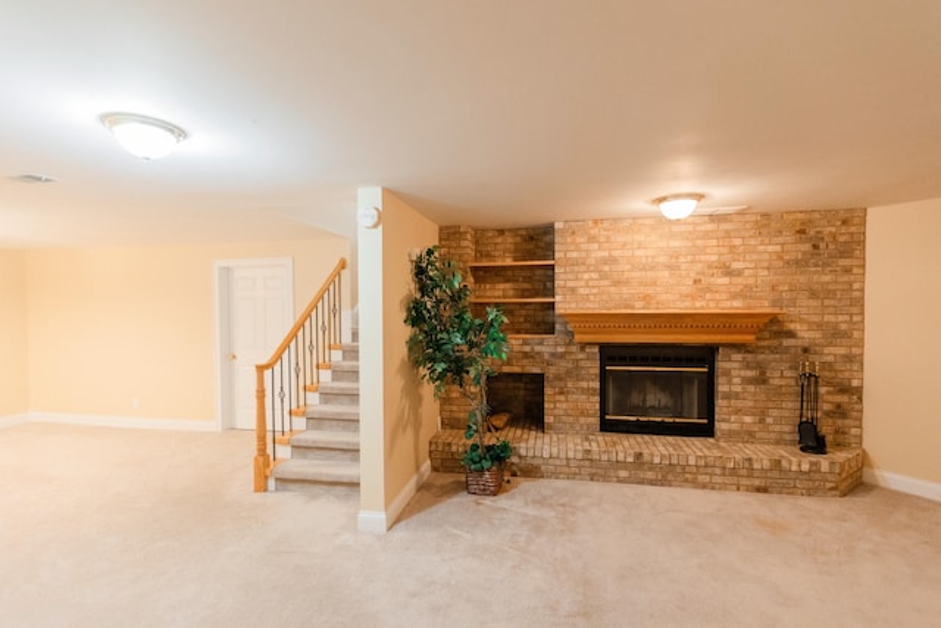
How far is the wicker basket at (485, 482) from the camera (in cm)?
343.8
